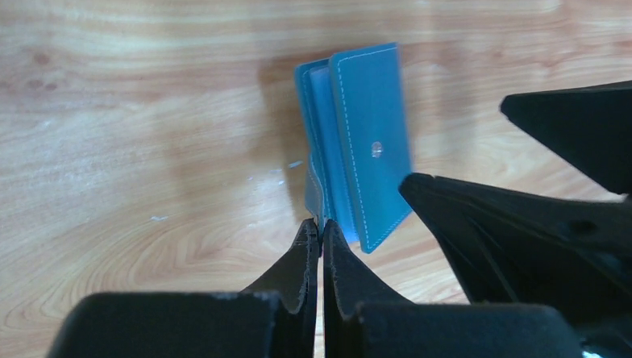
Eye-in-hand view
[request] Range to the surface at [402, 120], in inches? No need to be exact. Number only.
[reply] 8
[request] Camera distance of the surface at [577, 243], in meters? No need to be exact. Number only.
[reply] 0.10
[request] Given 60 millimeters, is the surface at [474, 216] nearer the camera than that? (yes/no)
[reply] no
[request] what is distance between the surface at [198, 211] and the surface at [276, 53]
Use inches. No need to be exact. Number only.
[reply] 4
